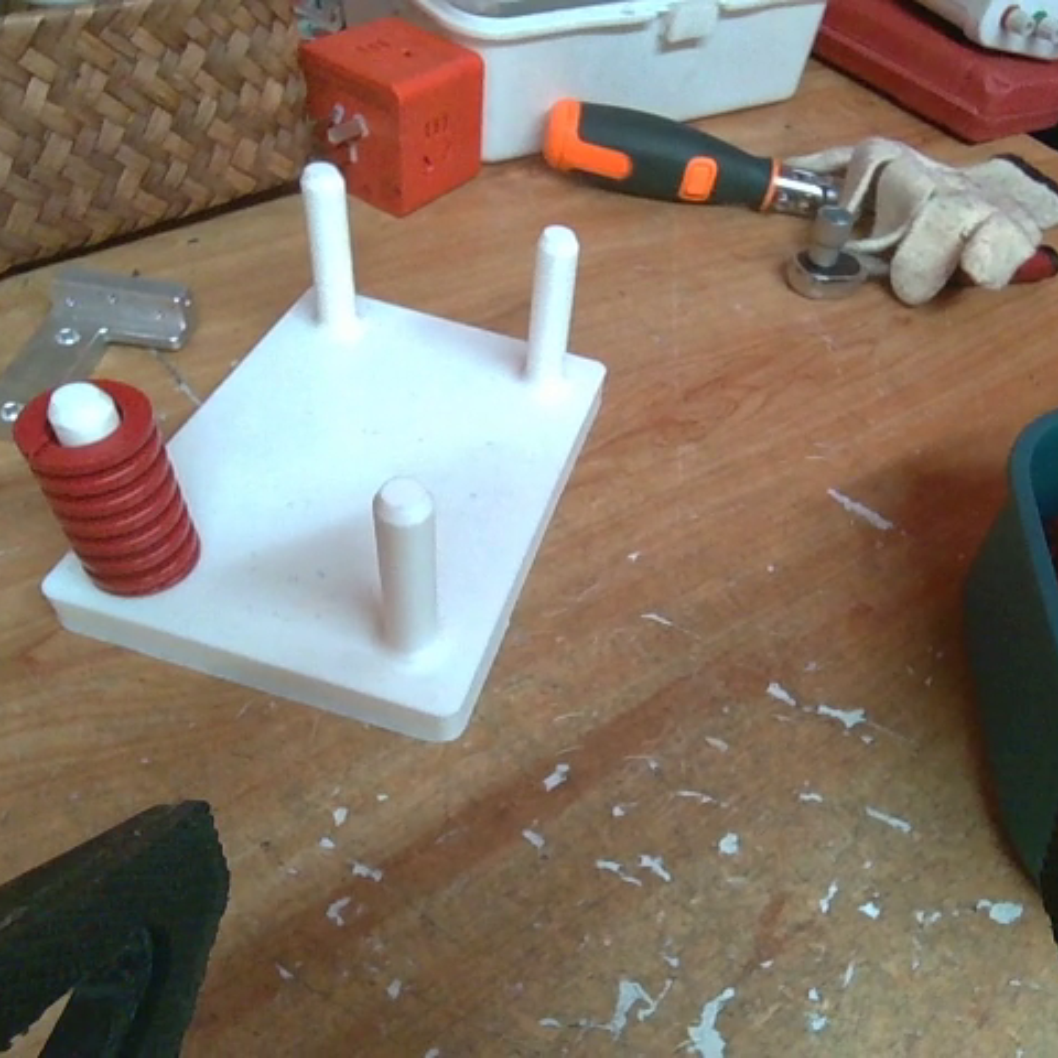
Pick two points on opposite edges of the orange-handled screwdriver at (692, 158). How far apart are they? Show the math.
True size ≈ 3.3 cm
Edges: (684, 200), (698, 131)
Apparent size = √((698 - 684)² + (200 - 131)²) = 70 px
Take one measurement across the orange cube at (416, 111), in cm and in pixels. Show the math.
True size ≈ 7.8 cm
Edges: (317, 136), (481, 95)
Apparent size = √((481 - 317)² + (136 - 95)²) = 169 px
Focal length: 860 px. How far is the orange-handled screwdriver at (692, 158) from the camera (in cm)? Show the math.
Depth = focal length × true size / apparent size = 860 × 3.3 / 70 = 40.5 cm
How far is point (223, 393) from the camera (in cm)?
28.6
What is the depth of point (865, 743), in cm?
25.5
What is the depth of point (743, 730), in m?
0.252
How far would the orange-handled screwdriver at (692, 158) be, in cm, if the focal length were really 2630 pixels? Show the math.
Depth = focal length × true size / apparent size = 2630 × 3.3 / 70 = 124.0 cm
